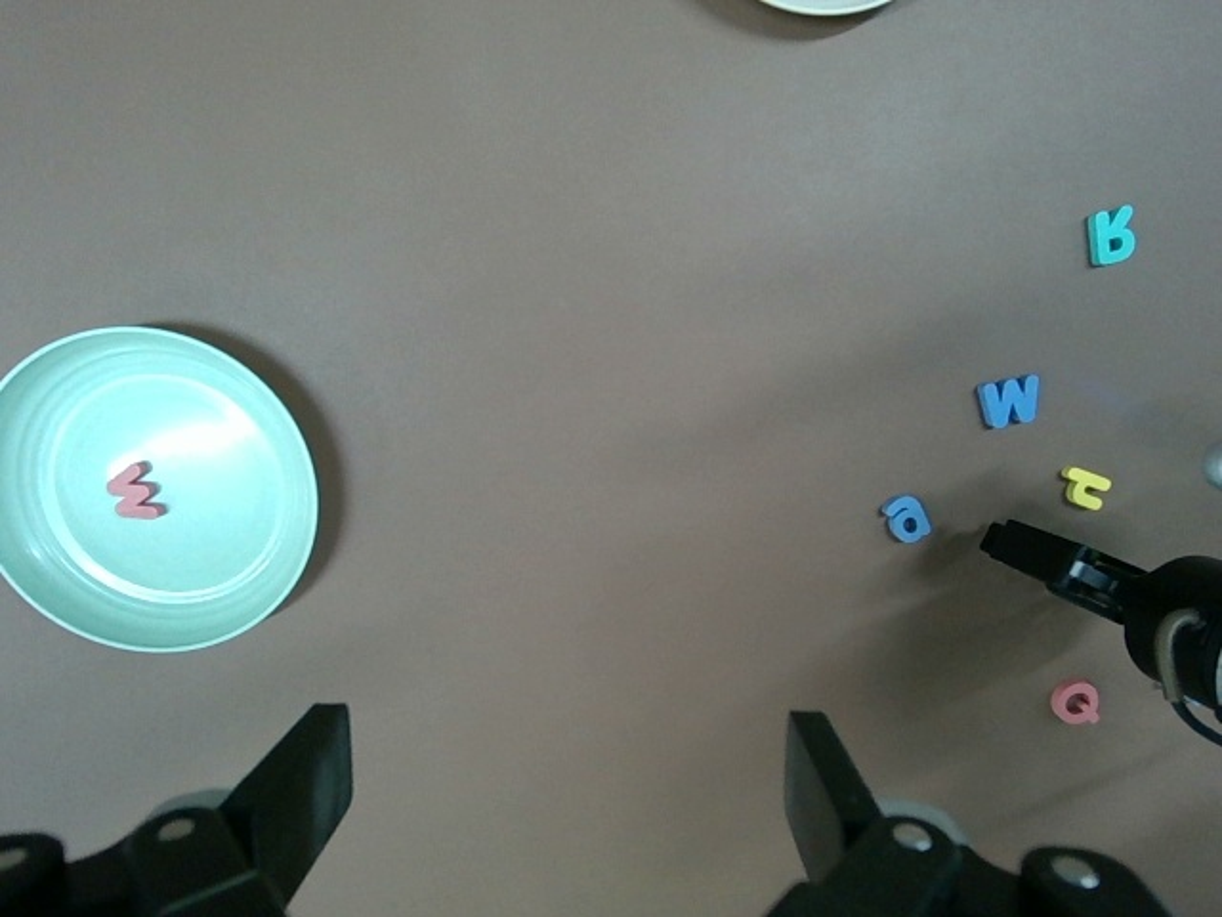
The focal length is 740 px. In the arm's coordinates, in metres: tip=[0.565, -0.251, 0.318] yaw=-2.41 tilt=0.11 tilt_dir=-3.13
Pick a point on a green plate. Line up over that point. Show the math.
Green plate: pixel (111, 400)
Spot straight below the gripper: (561, 484)
Offset right in the picture: about -0.270 m
Offset up in the picture: about 0.062 m
Picture right, in the arm's axes = (cos(yaw), sin(yaw)) = (cos(-2.41), sin(-2.41)) = (-0.744, -0.668)
Picture up, in the arm's axes = (-sin(yaw), cos(yaw)) = (0.668, -0.744)
Move = offset right * picture right + offset up * picture up = -0.270 * (-0.744, -0.668) + 0.062 * (0.668, -0.744) = (0.242, 0.134) m
New position = tip + move = (0.565, -0.251) + (0.242, 0.134) = (0.807, -0.117) m
Distance to move = sqrt(0.242^2 + 0.134^2) = 0.277 m
Lined up already (within 0.02 m)? 0.277 >= 0.02, so no
